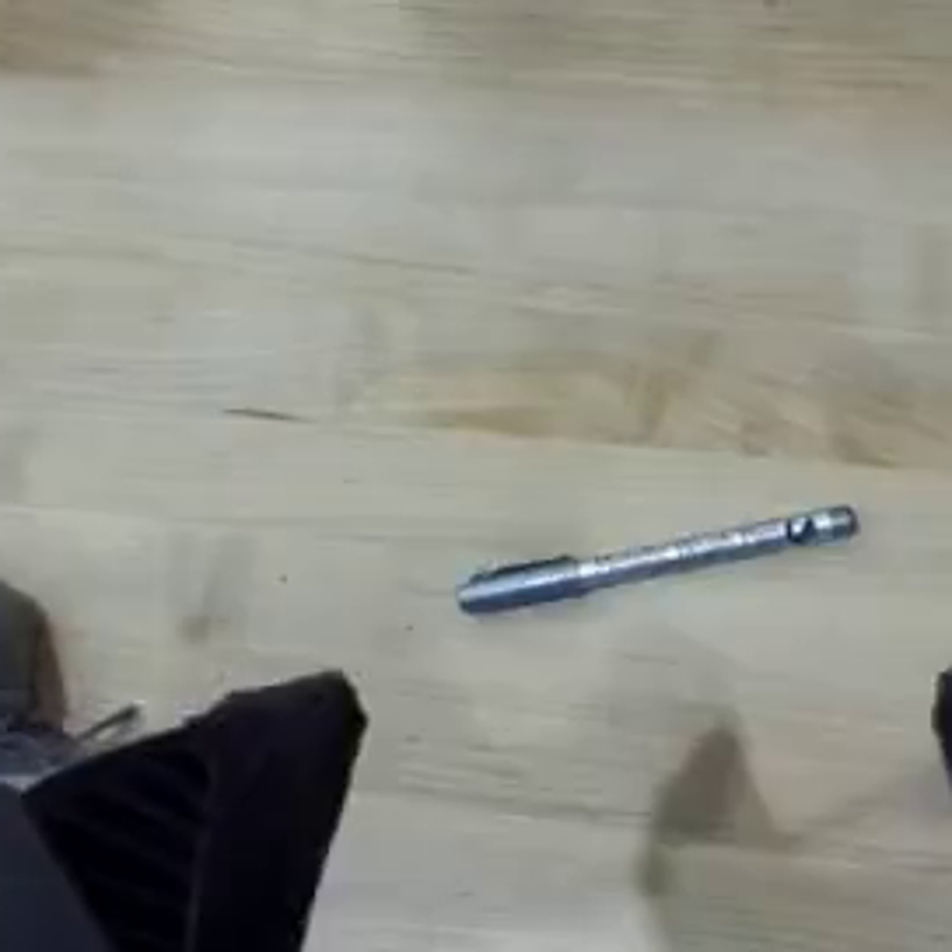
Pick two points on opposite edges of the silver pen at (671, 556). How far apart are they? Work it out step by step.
True size ≈ 14.0 cm
Endpoints: (461, 596), (857, 521)
Size in the image = √((857 − 461)² + (596 − 521)²) = 403 px
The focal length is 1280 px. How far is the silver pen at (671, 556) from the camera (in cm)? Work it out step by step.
Distance from the camera = focal length × true size / size in the image = 1280 × 14.0 / 403 = 44.5 cm
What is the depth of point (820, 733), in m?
0.436
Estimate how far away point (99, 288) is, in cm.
50.4
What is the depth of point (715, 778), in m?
0.439
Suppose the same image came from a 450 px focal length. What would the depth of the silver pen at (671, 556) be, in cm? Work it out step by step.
Distance from the camera = focal length × true size / size in the image = 450 × 14.0 / 403 = 15.6 cm
